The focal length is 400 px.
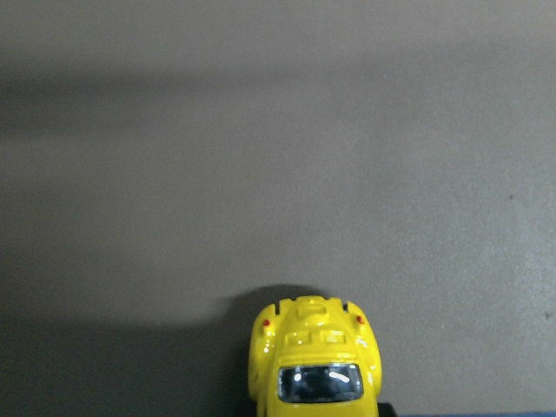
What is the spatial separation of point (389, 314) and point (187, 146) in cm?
11.0

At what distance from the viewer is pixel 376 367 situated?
129 mm

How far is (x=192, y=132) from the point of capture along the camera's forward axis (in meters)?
0.166

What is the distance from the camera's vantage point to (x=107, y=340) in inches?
6.46

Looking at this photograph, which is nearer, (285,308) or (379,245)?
(285,308)

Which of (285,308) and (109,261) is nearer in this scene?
(285,308)

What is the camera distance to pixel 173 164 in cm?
16.5

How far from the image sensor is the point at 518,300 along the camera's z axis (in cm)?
16.9

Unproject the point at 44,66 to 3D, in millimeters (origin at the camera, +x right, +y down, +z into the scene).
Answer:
(-96, -58, 164)

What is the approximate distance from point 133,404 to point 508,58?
213 mm

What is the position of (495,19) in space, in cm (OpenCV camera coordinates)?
(9.2, -7.9, 16.9)

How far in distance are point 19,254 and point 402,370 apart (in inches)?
6.51

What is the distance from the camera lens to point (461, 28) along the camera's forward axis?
0.169 meters

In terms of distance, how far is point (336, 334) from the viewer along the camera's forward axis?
129 mm

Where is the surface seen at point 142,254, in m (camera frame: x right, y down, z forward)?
(-0.056, 0.020, 0.165)

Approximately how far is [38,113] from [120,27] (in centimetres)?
4.9

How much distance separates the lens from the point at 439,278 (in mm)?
169

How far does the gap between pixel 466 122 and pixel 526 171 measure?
33mm

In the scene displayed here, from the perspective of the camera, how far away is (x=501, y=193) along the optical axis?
17.0cm

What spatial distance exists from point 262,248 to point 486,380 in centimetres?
10.9

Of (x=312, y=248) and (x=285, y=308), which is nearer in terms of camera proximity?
(x=285, y=308)
